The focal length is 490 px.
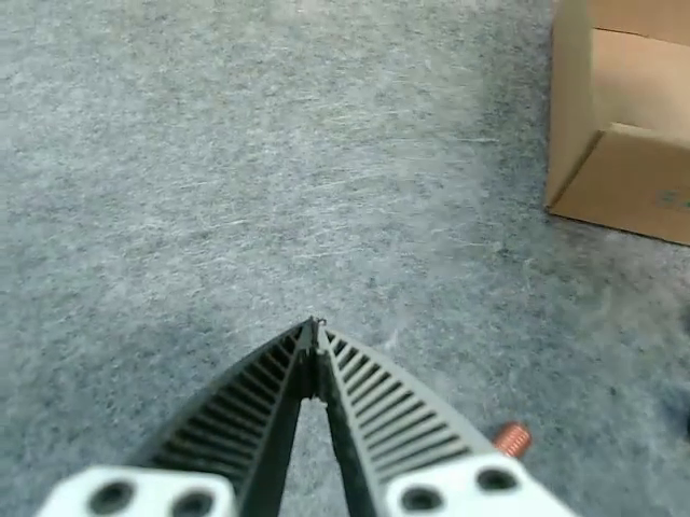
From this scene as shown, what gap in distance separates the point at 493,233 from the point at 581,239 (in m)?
0.038

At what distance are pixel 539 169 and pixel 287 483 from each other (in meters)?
0.176

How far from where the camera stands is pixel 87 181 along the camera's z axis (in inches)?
8.48

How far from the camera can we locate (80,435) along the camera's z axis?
16.3 cm

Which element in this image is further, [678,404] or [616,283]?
[616,283]

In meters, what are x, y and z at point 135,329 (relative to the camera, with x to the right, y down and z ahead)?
(-0.078, 0.026, 0.182)

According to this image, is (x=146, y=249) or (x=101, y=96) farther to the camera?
(x=101, y=96)

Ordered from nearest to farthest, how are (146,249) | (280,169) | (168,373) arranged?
(168,373) < (146,249) < (280,169)

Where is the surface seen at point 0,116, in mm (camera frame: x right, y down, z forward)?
(-164, -68, 232)

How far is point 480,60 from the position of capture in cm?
27.0

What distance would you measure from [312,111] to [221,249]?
0.089 meters

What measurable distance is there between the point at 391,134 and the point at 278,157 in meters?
0.057

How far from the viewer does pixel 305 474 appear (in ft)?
0.524

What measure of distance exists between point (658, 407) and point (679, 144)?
94mm

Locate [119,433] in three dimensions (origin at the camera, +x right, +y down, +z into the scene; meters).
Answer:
(-0.075, 0.058, 0.164)

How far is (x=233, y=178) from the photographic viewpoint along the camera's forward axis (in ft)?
0.722

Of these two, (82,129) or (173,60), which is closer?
(82,129)

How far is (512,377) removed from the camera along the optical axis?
18.0 centimetres

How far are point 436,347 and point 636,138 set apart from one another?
103 millimetres

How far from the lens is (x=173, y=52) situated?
0.261m

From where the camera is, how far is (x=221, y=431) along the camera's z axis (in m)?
0.090

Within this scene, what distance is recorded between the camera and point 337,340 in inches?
4.68

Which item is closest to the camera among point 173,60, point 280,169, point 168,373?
point 168,373
